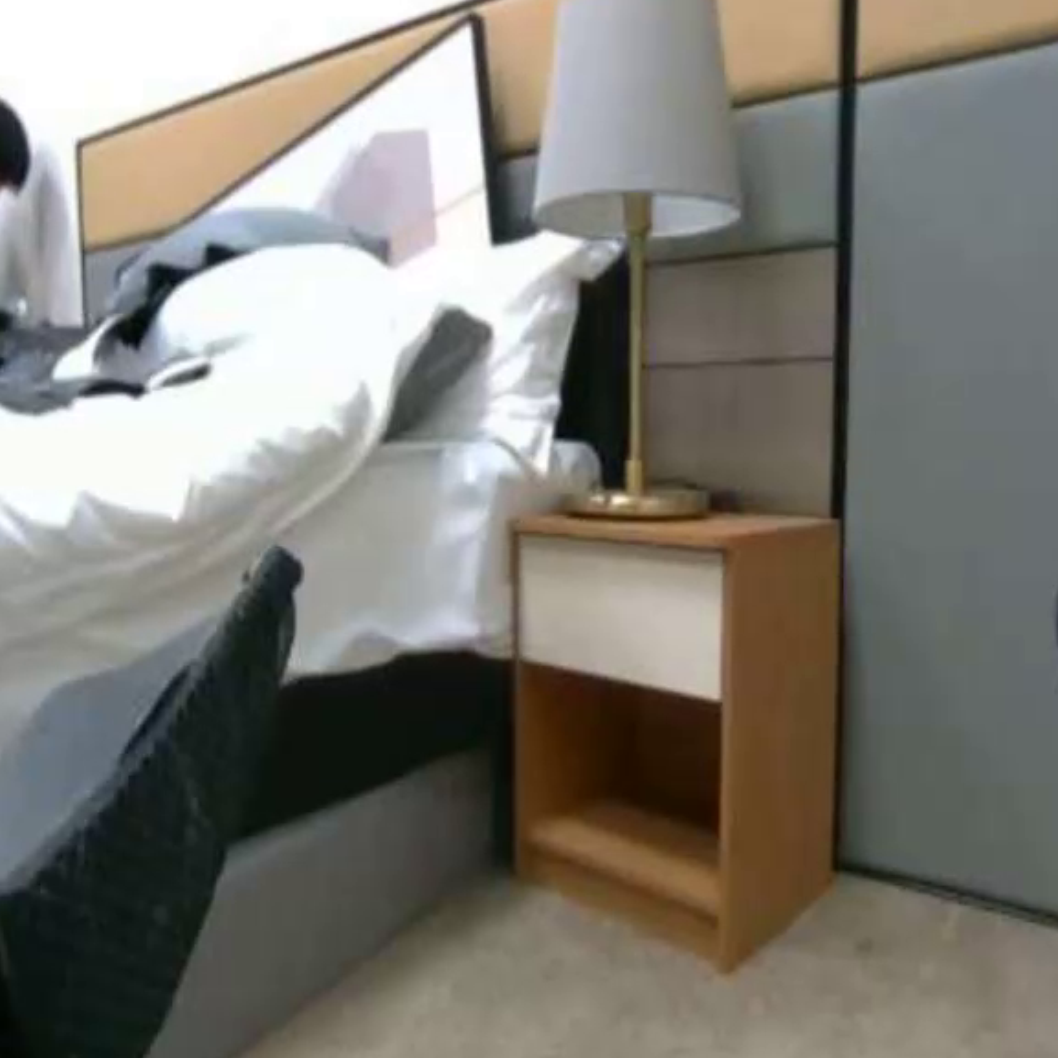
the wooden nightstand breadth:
46.5 cm
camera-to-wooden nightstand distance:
112.7 cm
